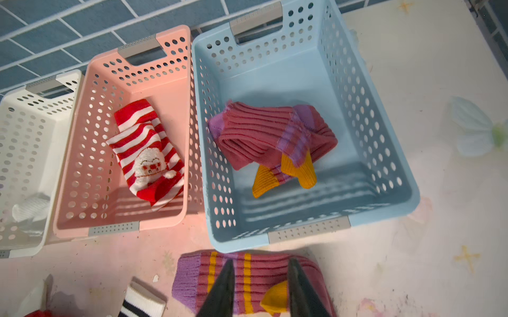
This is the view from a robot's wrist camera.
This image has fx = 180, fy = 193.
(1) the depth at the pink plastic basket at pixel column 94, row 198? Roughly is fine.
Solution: About 30 centimetres.
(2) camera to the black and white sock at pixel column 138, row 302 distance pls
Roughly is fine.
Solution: I'd say 28 centimetres.
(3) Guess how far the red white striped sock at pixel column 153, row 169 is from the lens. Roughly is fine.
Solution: 28 centimetres.
